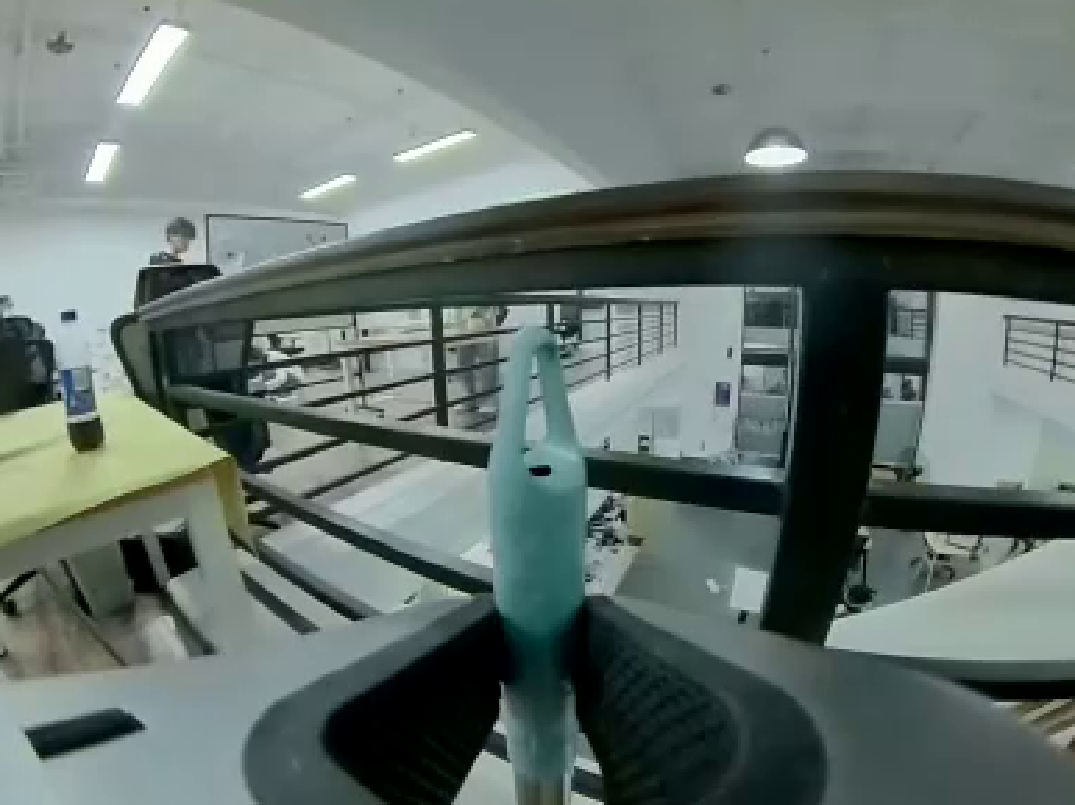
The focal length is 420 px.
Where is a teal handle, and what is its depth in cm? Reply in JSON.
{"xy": [536, 483], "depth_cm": 9.2}
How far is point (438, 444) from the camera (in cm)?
46.5
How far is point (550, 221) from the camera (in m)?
0.336
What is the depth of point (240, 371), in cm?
138.9
